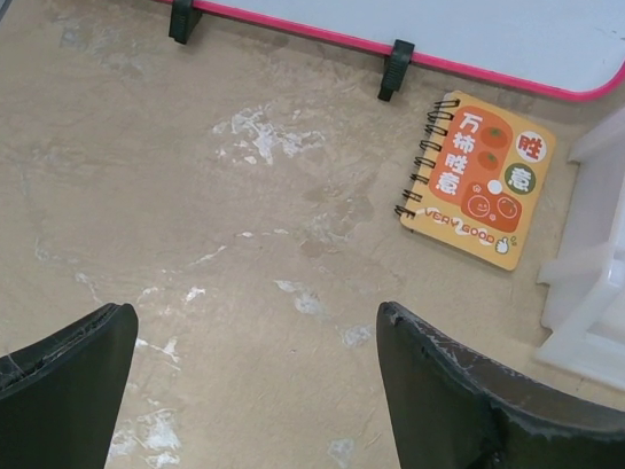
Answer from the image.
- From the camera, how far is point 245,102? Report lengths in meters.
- Approximately 0.348 meters
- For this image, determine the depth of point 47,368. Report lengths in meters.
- Approximately 0.088 meters
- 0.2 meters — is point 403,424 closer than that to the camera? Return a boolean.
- True
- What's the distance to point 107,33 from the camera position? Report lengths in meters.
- Approximately 0.355 meters
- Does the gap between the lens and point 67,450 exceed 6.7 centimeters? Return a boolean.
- True
